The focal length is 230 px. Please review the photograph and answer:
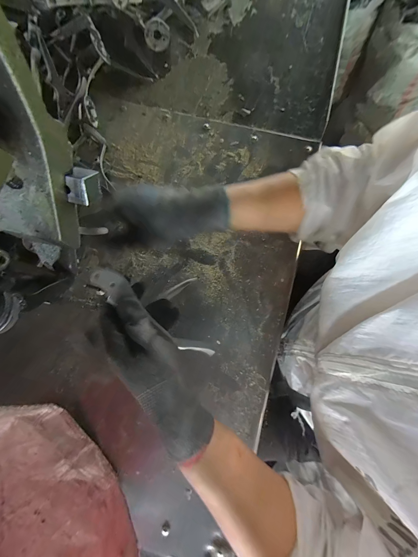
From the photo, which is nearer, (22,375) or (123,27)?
(22,375)

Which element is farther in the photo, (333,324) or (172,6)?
(172,6)

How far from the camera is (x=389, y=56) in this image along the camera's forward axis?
0.759 meters

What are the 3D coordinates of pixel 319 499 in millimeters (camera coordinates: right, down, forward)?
(109, 218, 228)

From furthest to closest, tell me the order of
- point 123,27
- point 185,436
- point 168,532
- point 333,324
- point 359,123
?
1. point 359,123
2. point 123,27
3. point 168,532
4. point 333,324
5. point 185,436

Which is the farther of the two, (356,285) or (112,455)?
(112,455)

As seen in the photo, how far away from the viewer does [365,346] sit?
0.184 metres

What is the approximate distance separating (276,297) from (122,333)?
0.755 feet

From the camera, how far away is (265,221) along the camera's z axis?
27.4cm

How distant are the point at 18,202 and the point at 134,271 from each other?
0.200m

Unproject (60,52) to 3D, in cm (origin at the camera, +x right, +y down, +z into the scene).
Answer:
(-25.6, -38.9, 39.7)

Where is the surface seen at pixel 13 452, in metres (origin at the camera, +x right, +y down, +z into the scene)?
(-0.257, 0.229, 0.304)

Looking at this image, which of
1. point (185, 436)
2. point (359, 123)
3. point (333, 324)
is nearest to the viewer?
point (185, 436)

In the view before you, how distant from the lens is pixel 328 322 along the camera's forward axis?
0.236 m

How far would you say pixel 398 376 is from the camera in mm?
164

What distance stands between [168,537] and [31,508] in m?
0.185

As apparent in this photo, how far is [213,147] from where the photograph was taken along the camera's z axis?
40.1 centimetres

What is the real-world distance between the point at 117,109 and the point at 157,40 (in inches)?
5.97

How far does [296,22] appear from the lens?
44.2cm

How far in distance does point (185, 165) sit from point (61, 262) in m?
0.268

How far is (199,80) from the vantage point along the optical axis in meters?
0.431

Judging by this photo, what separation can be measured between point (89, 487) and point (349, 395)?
1.160 feet

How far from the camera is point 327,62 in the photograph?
1.430 feet
